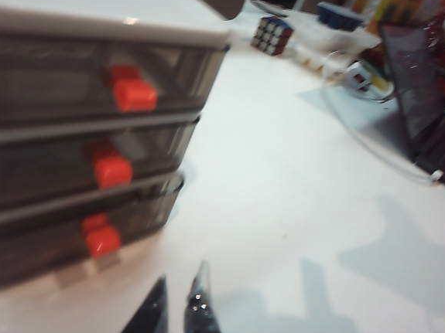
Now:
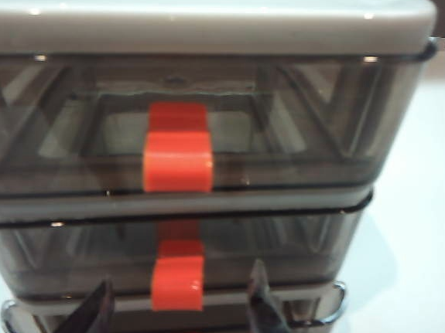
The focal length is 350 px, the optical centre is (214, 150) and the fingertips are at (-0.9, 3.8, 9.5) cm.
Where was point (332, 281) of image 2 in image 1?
[176, 170]
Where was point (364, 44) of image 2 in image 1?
[202, 42]
